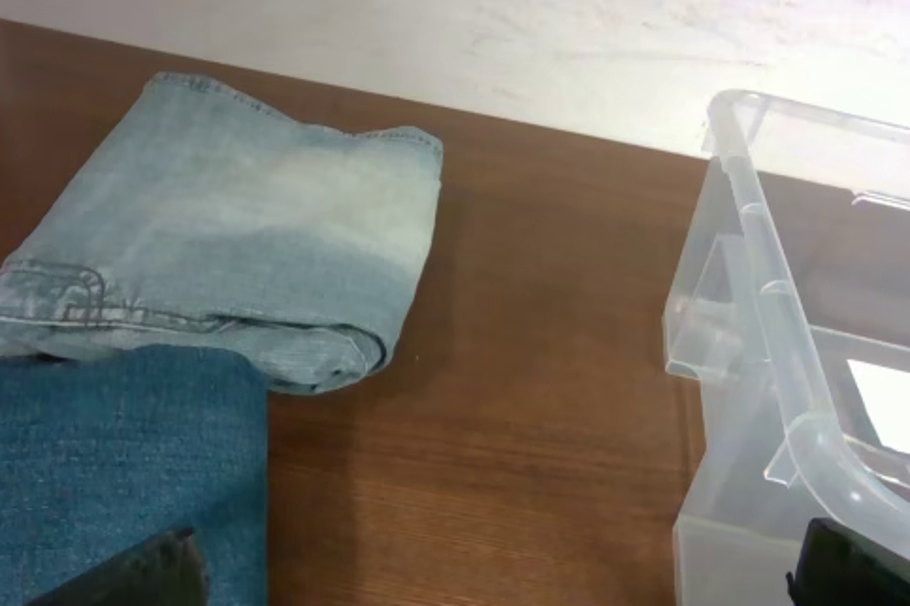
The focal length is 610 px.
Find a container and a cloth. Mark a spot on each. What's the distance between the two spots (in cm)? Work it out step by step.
Container: pixel (888, 309), depth ≈ 39.3 cm
Cloth: pixel (234, 232), depth ≈ 30.7 cm
Gap in the image plane ≈ 38.5 cm
Depth gap = 39.3 - 30.7 = 8.6 cm
Total distance = sqrt(gap in the image plane^2 + depth gap^2) = sqrt(38.5^2 + 8.6^2) = 39.4 cm
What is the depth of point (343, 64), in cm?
58.1
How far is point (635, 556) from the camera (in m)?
0.265
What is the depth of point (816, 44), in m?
0.520
